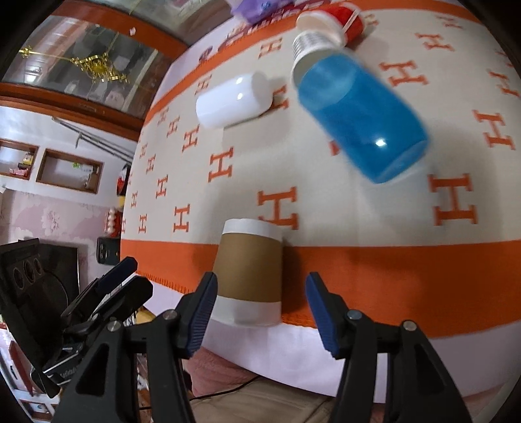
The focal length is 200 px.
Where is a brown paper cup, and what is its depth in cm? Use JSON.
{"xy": [248, 260], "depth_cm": 15.3}
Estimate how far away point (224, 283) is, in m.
0.15
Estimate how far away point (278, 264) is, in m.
0.17
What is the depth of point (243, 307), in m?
0.14
